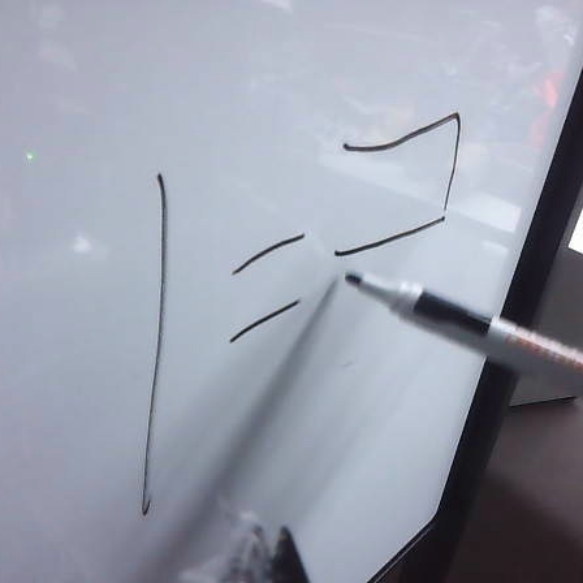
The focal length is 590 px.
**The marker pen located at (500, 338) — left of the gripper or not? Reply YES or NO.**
NO

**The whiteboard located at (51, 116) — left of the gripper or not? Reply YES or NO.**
YES

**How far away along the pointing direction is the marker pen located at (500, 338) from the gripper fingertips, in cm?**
That'd be 12.1 cm.

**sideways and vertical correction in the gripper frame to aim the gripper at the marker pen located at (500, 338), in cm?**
Shift 7.2 cm to the right and 3.4 cm down.

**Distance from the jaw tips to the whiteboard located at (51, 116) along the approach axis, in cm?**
Approx. 6.9 cm.

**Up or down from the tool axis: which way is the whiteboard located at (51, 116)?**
It's up in the gripper's frame.

